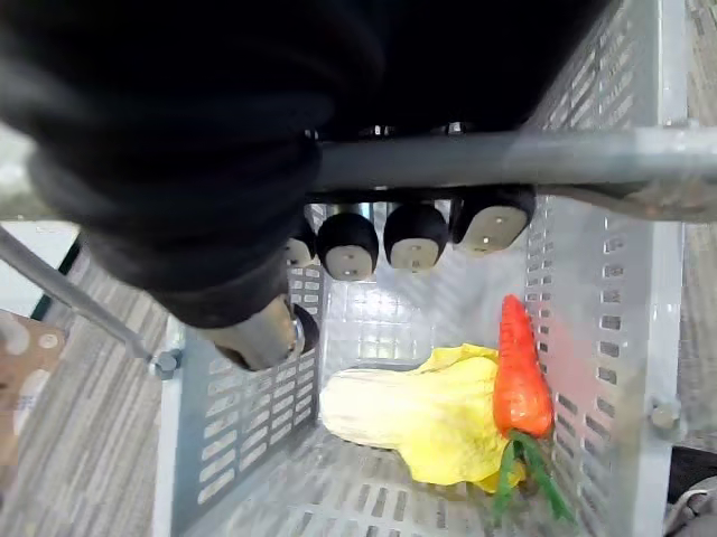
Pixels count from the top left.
[request] Quick one: the surface at column 461, row 417 or the surface at column 564, row 151, which is farther out from the camera?
[reply] surface at column 461, row 417
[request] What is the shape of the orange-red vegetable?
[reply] It is long and tapers to a narrow tip.
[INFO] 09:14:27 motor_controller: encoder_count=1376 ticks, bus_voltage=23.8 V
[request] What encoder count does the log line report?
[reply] The log line reports an encoder count of 1376 ticks.
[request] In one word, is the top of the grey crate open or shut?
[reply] Open
[request] Where along the depth axis is the surface at column 447, row 295, counting from the camera (inches)? Round it.
[reply] 14
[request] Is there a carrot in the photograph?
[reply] Yes, there is.
